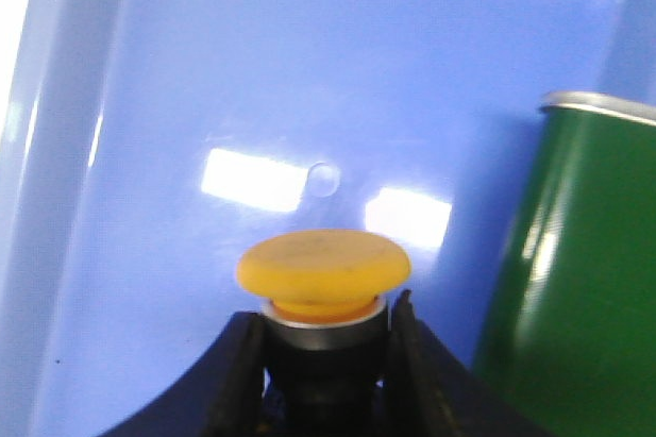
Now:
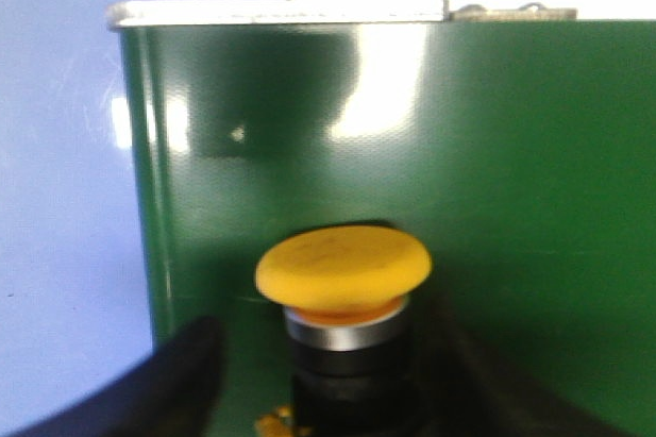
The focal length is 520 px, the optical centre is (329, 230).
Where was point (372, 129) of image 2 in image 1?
out of view
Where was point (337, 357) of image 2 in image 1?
moved
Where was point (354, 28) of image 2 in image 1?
out of view
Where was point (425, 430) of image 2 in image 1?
moved
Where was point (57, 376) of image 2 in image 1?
hidden
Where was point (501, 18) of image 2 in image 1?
out of view
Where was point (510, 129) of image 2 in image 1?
out of view
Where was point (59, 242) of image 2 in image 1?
hidden
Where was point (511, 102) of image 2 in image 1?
out of view
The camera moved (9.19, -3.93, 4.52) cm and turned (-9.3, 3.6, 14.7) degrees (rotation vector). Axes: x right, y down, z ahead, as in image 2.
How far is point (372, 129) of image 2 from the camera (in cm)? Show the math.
In image 1: out of view, so can't triangulate
Depth by eye ≈ 13.1 cm
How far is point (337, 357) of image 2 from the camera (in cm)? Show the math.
In image 1: it moved, so can't triangulate
Depth by eye ≈ 11.7 cm
